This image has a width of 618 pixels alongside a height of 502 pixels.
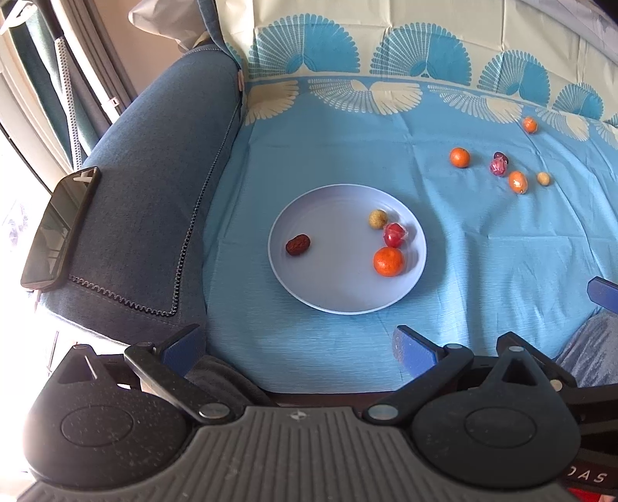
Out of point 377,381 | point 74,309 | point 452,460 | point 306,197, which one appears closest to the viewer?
point 452,460

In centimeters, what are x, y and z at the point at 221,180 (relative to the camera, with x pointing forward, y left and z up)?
(47.7, 13.9, 13.6)

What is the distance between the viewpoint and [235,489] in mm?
37

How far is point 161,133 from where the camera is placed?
1.147ft

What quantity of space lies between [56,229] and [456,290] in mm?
471

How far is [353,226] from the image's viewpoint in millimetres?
385

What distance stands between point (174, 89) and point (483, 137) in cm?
61.3

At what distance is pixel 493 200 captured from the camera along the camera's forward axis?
1.272 feet

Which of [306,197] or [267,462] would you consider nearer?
[267,462]

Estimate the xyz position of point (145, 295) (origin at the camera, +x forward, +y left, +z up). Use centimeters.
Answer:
(26.5, 16.1, -3.9)

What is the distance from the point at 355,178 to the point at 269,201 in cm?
14.3

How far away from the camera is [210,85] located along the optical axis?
466 mm

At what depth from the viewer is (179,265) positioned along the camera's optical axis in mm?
332

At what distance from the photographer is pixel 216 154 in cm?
46.7

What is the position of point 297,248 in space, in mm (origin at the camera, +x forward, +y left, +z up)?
(364, 5, 13)

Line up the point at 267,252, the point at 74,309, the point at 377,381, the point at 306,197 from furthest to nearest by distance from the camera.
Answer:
the point at 306,197 > the point at 267,252 > the point at 377,381 > the point at 74,309

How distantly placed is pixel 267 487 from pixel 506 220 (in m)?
0.474

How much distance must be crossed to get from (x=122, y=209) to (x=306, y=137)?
366mm

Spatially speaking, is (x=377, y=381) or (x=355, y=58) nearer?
(x=377, y=381)

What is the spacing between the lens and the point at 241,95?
1.920 ft

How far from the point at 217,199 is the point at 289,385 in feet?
0.996

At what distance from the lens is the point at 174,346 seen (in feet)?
0.337

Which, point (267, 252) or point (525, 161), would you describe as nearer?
point (267, 252)
